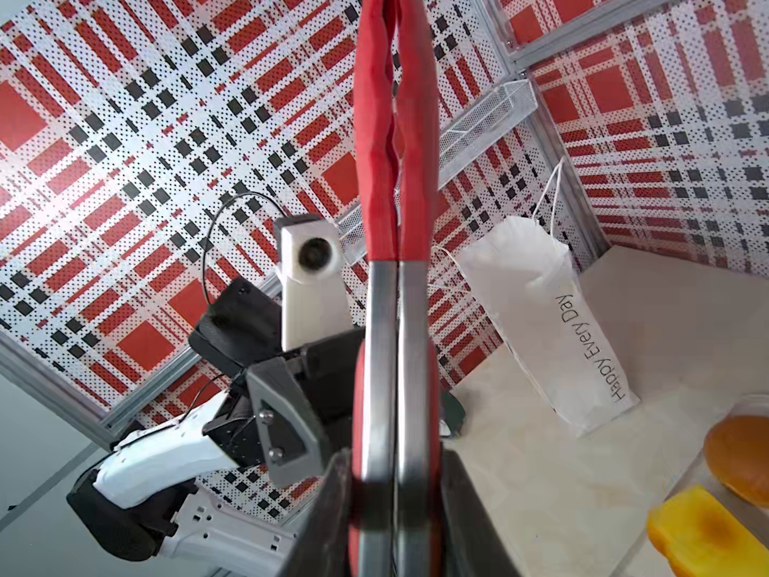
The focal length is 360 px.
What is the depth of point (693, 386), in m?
0.518
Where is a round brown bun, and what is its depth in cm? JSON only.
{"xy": [764, 460], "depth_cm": 38.0}
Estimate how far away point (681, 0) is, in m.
0.444
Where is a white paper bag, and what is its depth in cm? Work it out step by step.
Location: (536, 299)
Edge pixels: (511, 350), (585, 302)
Size in pixels = √((585 − 511)² + (350 − 302)²) = 88 px
Actual size ≈ 11.2 cm
Depth = focal length × actual size ÷ size in pixels = 360 × 11.2 ÷ 88 = 45.8 cm
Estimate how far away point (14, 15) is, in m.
0.504
